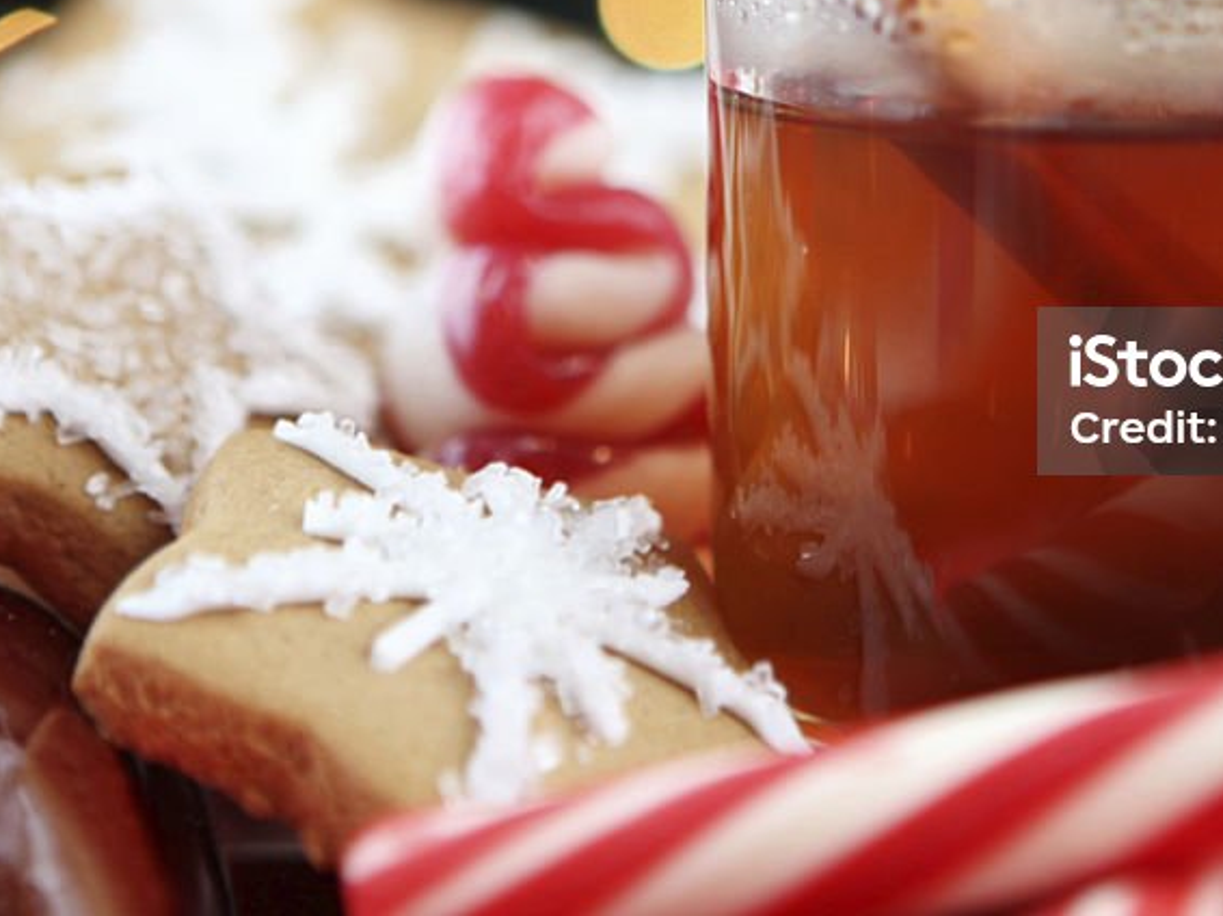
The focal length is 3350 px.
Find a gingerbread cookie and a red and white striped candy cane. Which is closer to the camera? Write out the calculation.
Gingerbread cookie: pixel (409, 636), depth ≈ 26.9 cm
Red and white striped candy cane: pixel (558, 305), depth ≈ 33.0 cm
Compare the depths: 26.9 < 33.0
Answer: gingerbread cookie
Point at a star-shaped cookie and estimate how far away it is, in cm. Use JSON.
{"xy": [20, 364], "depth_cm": 31.4}
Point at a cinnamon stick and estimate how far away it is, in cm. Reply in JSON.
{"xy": [966, 68], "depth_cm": 27.7}
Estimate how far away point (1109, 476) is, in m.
0.278
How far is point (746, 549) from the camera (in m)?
0.295
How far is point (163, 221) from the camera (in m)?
0.343
